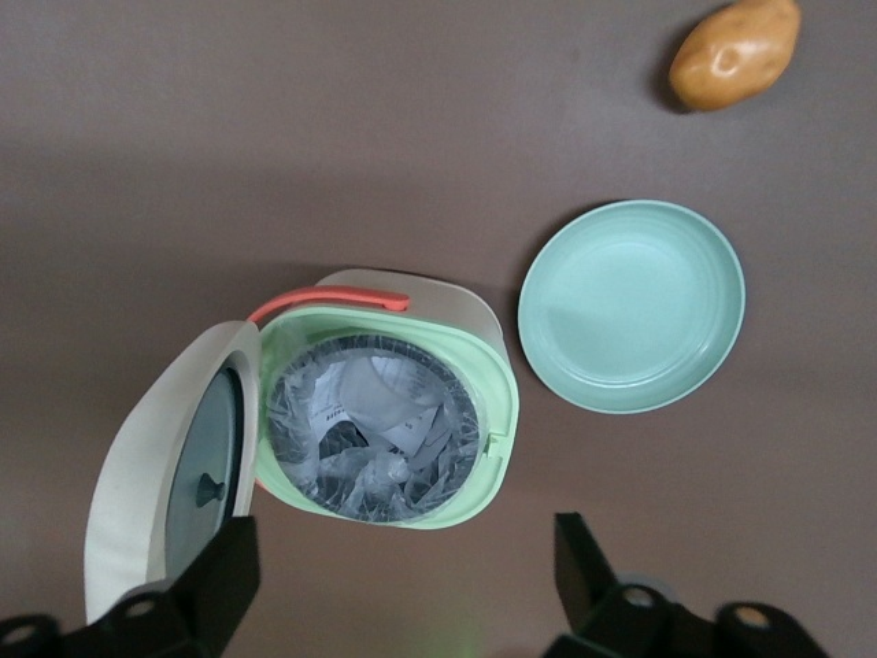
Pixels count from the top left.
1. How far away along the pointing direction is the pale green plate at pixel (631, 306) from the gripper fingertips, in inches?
Around 13 inches forward.
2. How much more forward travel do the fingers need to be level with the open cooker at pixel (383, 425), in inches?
Around 7 inches to go.
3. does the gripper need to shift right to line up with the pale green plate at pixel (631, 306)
yep
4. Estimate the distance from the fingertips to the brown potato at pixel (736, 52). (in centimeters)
Distance is 40 centimeters.
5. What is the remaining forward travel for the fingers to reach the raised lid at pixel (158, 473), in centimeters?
That'd be 5 centimeters.
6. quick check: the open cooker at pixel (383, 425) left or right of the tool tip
Hmm, left.
